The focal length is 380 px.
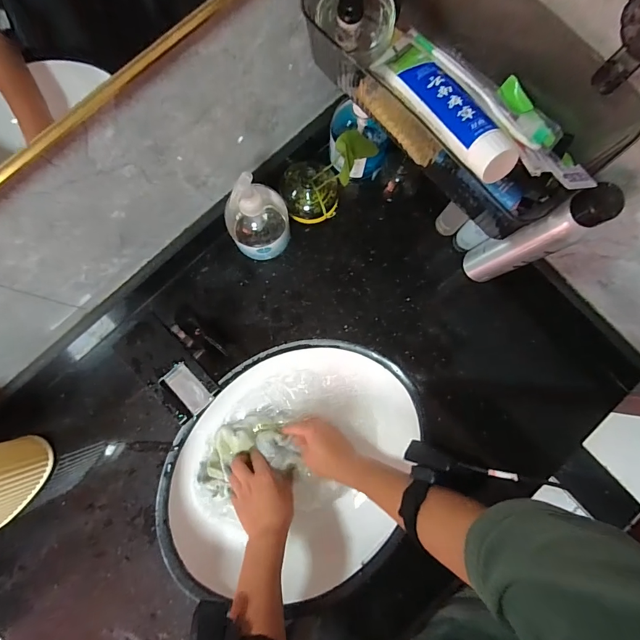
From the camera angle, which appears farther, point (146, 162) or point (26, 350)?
point (26, 350)

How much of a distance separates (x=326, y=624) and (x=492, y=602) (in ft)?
1.013

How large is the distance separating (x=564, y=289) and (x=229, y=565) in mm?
624

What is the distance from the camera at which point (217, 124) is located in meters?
0.405

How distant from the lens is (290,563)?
0.579m

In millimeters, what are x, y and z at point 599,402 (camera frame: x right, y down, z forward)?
(429, 126, 580)

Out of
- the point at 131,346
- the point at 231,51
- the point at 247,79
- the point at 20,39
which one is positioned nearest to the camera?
the point at 231,51

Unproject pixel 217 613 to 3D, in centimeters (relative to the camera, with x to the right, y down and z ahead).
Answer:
(-10.8, 30.8, 39.2)

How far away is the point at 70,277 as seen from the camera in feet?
1.376

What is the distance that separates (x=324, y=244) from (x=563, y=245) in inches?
11.98

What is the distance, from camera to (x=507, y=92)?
14.30 inches

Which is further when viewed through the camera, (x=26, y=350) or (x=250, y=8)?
(x=26, y=350)

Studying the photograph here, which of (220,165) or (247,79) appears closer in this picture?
(247,79)

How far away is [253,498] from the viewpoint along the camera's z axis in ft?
1.792

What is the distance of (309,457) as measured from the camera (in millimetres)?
572

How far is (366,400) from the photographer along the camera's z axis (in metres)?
0.637

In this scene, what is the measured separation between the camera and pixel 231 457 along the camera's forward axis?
2.033 feet

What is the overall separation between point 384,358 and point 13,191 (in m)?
0.453

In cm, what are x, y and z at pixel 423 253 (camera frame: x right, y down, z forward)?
(15.8, -10.0, 57.9)

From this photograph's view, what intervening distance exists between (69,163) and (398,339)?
437 millimetres

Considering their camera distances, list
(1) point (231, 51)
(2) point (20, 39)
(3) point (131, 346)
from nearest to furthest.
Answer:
(1) point (231, 51) < (3) point (131, 346) < (2) point (20, 39)

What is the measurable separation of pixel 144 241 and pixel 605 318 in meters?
0.614

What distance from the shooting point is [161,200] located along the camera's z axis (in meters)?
0.434
